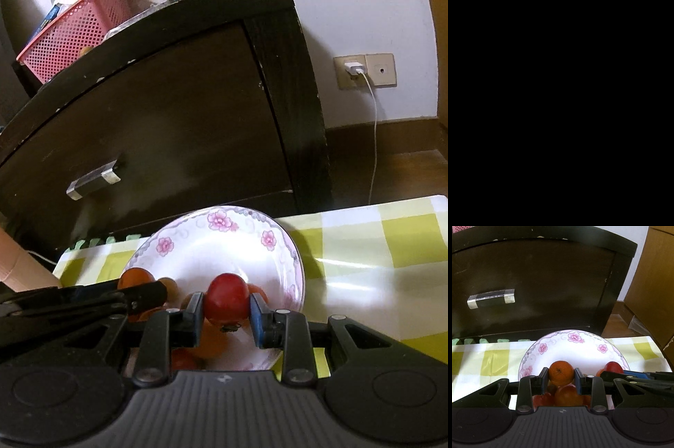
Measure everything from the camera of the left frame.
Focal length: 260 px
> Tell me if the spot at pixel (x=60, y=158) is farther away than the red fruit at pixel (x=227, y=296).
yes
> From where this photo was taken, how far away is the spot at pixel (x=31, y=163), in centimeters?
approx. 28.5 cm
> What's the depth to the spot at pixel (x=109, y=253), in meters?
approx. 0.342 m
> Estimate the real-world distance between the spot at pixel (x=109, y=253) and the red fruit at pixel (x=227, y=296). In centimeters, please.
approx. 26.6 cm
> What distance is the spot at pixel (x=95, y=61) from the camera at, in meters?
approx. 0.191 m
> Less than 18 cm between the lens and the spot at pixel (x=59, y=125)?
no
